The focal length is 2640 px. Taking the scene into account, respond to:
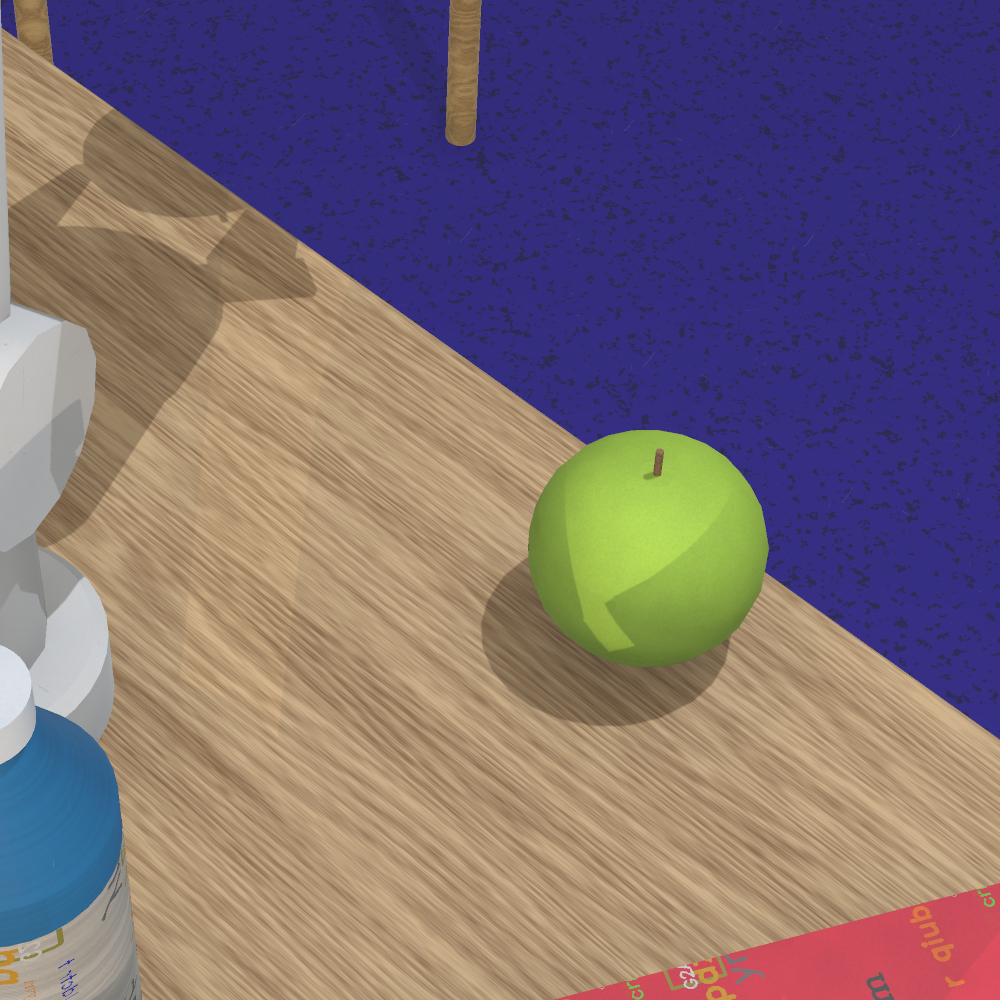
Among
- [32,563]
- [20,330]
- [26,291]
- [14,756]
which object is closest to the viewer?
[14,756]

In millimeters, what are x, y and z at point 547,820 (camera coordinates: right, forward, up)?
(15, 813, -99)

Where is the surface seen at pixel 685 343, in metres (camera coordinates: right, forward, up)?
(0.161, 2.290, 0.136)

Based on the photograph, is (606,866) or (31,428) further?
(606,866)

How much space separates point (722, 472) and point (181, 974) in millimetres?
226

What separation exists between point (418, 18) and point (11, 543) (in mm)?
1909

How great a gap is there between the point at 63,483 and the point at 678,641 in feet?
0.650

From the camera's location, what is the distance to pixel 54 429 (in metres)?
0.731

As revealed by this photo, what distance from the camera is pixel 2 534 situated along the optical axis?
72.2cm

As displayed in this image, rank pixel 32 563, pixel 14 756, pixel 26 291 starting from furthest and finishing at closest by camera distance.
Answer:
pixel 26 291
pixel 32 563
pixel 14 756

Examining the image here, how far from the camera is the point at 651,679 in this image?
85.1cm

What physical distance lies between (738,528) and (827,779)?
85mm

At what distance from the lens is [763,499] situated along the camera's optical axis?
2.172m

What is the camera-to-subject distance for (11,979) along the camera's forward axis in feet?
2.221

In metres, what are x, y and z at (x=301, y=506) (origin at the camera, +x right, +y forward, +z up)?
(-0.067, 0.895, -0.002)

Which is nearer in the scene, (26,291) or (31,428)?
(31,428)

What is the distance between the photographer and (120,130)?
1.020 metres

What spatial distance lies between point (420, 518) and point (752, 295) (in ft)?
4.836

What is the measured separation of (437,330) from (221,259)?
1.316 metres

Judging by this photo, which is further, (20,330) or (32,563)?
(32,563)

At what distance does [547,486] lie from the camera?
83.6 centimetres

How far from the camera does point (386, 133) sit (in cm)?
246.0

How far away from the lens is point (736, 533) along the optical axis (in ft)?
2.675
